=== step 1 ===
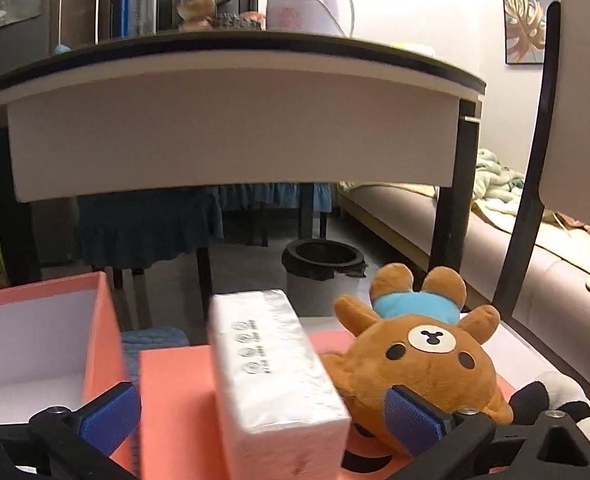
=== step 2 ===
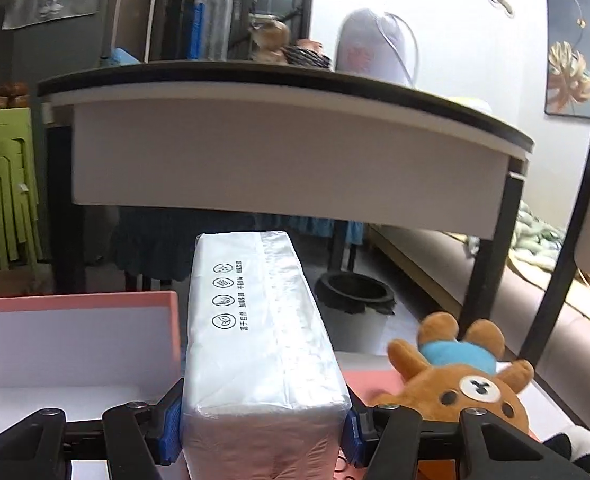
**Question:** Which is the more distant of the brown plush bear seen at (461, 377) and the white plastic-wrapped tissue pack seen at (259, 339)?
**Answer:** the brown plush bear

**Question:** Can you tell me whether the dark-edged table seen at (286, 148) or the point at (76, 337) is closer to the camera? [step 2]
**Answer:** the point at (76, 337)

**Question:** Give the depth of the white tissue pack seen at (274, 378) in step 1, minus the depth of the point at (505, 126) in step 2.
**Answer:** -33.2 centimetres

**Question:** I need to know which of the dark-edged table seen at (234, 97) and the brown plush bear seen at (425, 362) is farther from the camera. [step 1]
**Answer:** the dark-edged table

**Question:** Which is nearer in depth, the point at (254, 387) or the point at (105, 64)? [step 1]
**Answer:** the point at (254, 387)

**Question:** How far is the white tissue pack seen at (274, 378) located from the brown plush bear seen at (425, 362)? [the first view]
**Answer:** about 10.2 centimetres

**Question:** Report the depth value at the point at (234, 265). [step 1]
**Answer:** about 174.7 centimetres

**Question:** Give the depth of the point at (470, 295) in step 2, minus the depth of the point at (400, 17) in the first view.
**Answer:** -151.7 centimetres

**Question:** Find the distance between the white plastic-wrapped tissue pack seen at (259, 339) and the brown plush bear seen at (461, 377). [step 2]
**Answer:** about 22.0 centimetres

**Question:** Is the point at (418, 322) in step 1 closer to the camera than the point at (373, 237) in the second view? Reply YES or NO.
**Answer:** YES

